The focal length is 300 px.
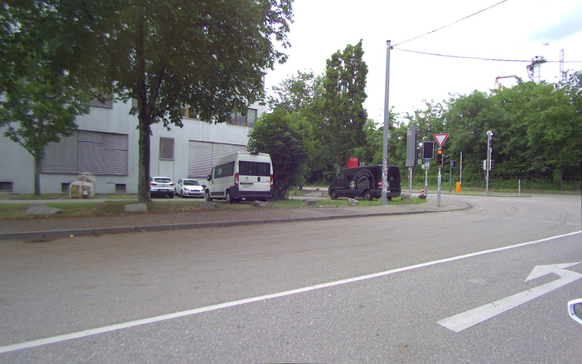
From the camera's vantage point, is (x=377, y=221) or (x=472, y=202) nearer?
(x=377, y=221)

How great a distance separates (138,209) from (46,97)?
54.1 ft

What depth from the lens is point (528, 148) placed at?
34.1 meters

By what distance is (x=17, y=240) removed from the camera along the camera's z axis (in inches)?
265

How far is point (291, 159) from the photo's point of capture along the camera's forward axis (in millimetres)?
17935

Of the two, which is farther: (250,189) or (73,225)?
(250,189)

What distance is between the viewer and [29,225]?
7732mm

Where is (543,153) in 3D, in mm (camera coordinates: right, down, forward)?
(27240, -3154, 32405)

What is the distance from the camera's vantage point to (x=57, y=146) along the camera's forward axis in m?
23.1

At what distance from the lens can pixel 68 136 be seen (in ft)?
77.1

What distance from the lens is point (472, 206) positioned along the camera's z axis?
17.2 m

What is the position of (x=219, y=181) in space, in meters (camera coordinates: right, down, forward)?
(-3.81, -0.13, 15.49)

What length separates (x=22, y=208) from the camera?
10031mm

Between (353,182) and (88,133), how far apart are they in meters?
21.4

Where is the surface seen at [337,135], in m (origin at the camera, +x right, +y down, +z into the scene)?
(4.08, -4.33, 27.59)

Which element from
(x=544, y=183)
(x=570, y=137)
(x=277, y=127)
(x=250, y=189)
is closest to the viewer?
(x=250, y=189)

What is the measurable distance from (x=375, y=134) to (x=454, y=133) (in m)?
21.1

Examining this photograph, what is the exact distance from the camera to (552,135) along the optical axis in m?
29.2

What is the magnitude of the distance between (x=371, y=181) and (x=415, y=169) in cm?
3601

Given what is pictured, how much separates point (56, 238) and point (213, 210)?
17.2 ft

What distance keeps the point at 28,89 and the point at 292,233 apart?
19.4 metres

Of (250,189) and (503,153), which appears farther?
(503,153)

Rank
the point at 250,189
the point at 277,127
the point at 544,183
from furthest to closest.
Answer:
1. the point at 544,183
2. the point at 277,127
3. the point at 250,189
